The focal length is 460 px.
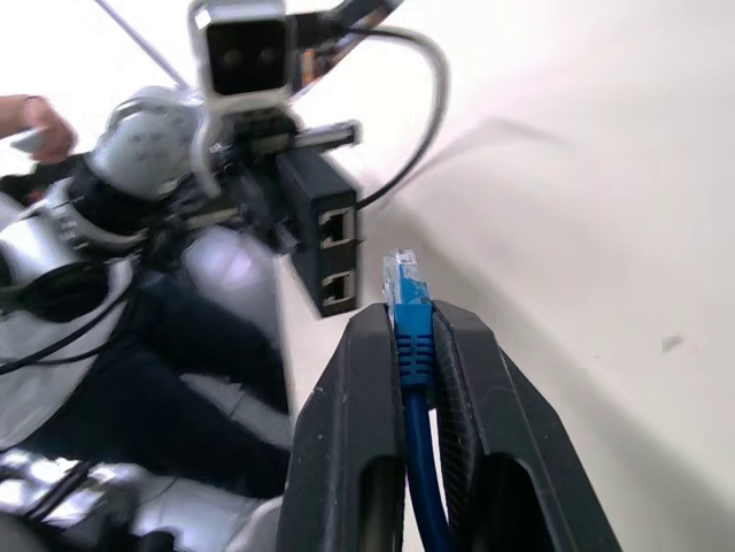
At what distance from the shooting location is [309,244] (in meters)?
0.172

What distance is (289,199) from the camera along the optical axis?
0.182 m

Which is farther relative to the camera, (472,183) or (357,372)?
(472,183)

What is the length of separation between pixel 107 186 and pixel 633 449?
0.309m

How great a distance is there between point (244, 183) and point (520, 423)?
0.174m

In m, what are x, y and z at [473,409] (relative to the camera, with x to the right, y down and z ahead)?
(0.016, 0.019, 0.063)

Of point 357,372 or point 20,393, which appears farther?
point 20,393

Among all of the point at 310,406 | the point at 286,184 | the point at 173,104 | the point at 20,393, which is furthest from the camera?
the point at 20,393

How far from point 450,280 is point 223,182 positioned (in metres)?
0.129

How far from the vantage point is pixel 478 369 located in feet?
0.228

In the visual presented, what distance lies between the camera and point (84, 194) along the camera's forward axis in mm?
289

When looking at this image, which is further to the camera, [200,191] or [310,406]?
[200,191]

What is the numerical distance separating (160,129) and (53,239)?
99mm

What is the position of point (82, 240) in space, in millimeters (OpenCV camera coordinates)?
(-182, -23, 293)

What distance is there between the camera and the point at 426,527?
71 mm

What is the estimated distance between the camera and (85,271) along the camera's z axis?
29.0 cm

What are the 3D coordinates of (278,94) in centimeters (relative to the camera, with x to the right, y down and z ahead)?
(-3.8, -8.3, 20.6)

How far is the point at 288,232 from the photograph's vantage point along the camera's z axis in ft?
0.593

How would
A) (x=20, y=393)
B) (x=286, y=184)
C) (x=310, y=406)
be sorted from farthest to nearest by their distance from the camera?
(x=20, y=393) > (x=286, y=184) > (x=310, y=406)

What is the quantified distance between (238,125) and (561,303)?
0.542ft

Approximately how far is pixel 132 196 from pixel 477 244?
0.219m

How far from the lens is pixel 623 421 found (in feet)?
0.508

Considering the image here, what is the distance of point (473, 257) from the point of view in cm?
24.7
